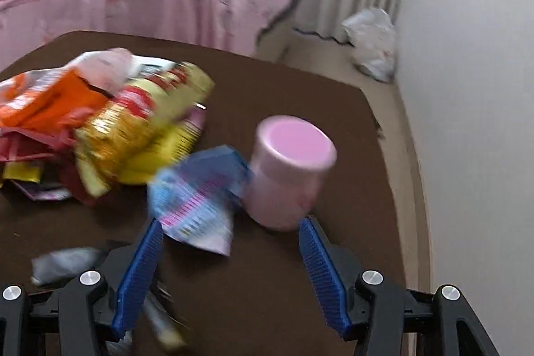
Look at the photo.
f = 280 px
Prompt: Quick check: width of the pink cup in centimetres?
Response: 5.0 centimetres

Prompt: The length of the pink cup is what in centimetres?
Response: 8.0 centimetres

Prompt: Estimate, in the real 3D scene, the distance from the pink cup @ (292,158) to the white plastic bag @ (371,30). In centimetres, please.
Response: 168.5 centimetres

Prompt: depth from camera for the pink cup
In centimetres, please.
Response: 16.4 centimetres

